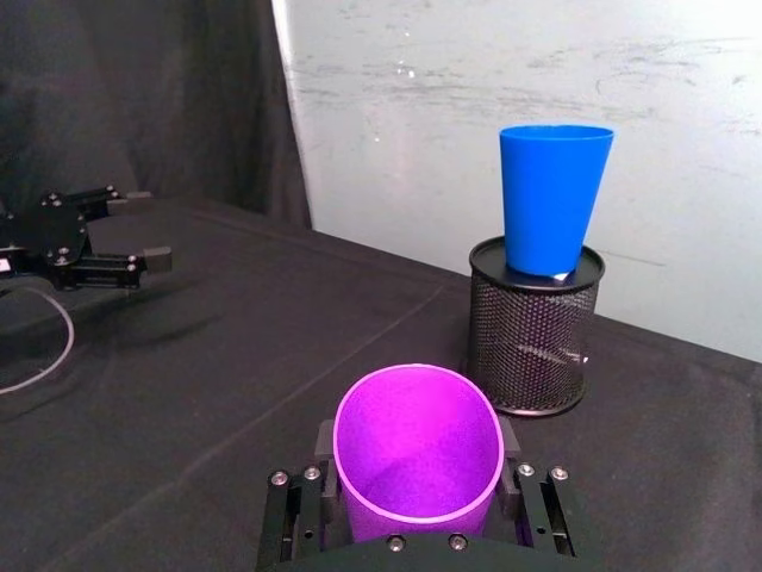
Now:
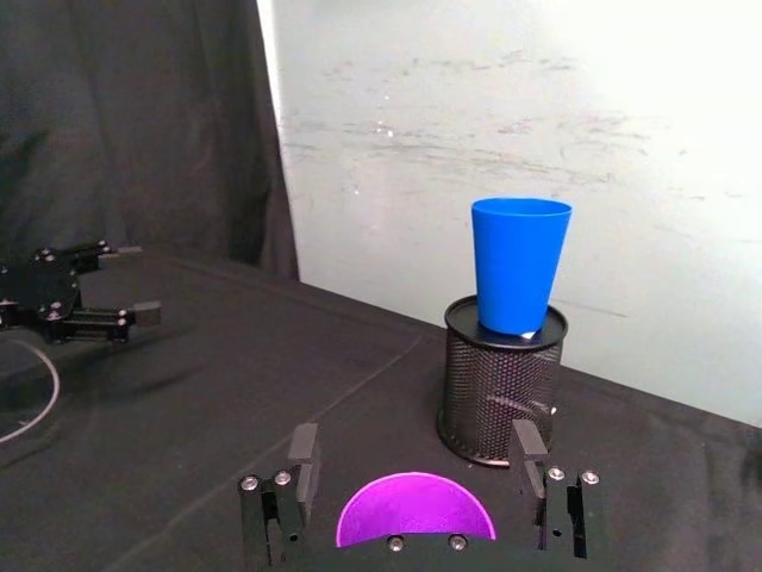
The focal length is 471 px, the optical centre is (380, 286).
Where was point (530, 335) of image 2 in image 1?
[563, 276]
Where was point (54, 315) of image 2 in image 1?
[62, 260]
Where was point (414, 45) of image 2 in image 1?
out of view
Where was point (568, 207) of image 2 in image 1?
[610, 132]
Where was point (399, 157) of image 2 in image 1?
[420, 100]
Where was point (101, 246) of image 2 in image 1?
[109, 191]
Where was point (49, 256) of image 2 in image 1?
[56, 202]
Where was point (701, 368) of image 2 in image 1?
[743, 319]
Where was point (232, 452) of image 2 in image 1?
[248, 400]
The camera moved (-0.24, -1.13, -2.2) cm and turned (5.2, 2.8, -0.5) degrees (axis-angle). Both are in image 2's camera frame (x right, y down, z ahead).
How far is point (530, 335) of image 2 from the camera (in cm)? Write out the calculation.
Same point in image 1: (563, 276)
Lens distortion: small
Without the rotation = (563, 276) rotated by (-5.2, -2.8, 0.5) degrees = (537, 320)
Disparity in y = 320 - 335 = -15 px
Pixels from centre = 320 - 286 = 34 px
Depth = (focal length * move down - pixels from centre * move ahead) / disparity = (471 * (-1.13) - 34 * (-2.2)) / (-15) = (-532.23 - (-74.8)) / (-15) = -457.43 / (-15) = 30.5 cm
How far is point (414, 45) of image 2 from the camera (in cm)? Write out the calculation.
Same point in image 1: out of view, so can't triangulate
Depth: about 75.1 cm
